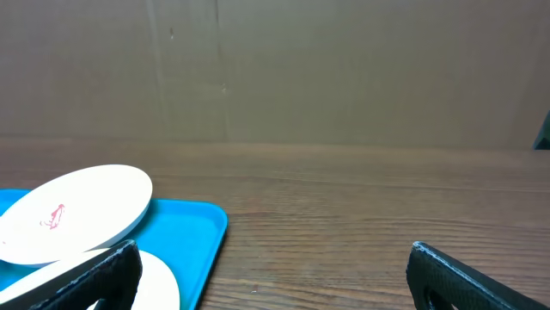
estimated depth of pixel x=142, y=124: 25.8 inches.
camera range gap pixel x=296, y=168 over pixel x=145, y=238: 6.5 inches.
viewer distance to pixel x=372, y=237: 14.1 inches.
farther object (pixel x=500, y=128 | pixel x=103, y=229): Pixel x=500, y=128.
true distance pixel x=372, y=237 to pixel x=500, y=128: 16.7 inches.
